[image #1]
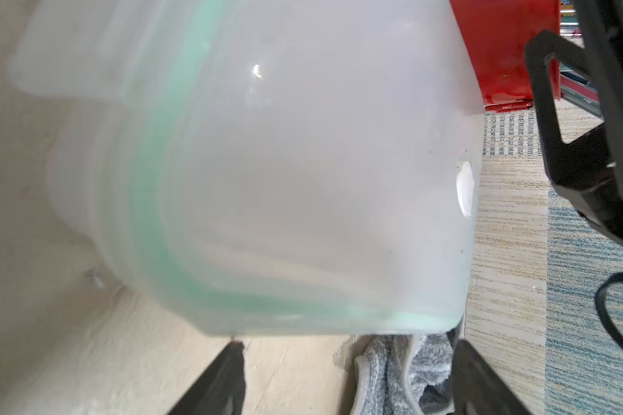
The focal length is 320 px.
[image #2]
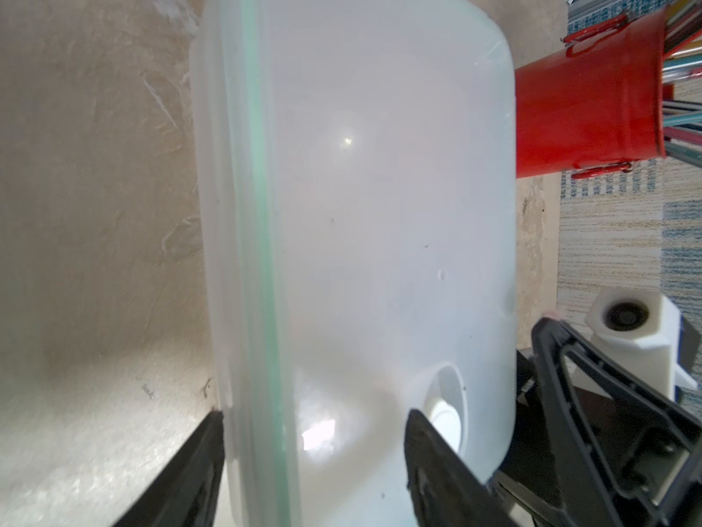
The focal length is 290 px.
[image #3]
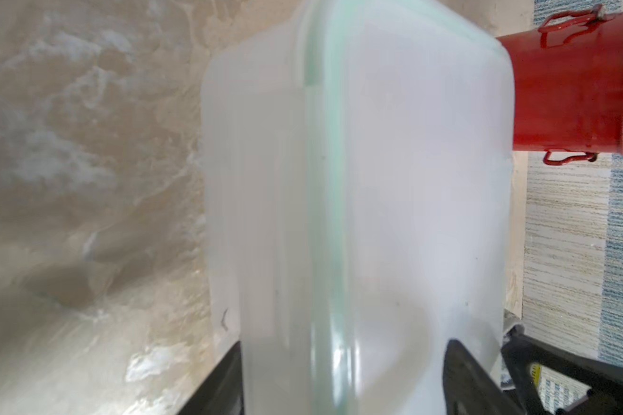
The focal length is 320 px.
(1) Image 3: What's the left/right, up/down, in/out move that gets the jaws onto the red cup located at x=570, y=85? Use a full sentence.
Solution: Reaching the red cup located at x=570, y=85 means the fingers travel 5.7 in to the right, 1.7 in up and 5.9 in forward.
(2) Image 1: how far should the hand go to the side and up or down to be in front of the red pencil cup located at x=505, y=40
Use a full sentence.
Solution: Before approaching the red pencil cup located at x=505, y=40, the arm must first move 4.2 in to the right and 2.6 in up.
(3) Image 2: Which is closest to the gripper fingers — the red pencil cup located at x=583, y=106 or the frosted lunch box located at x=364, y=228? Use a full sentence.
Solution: Given the red pencil cup located at x=583, y=106 and the frosted lunch box located at x=364, y=228, the closer one to the gripper is the frosted lunch box.
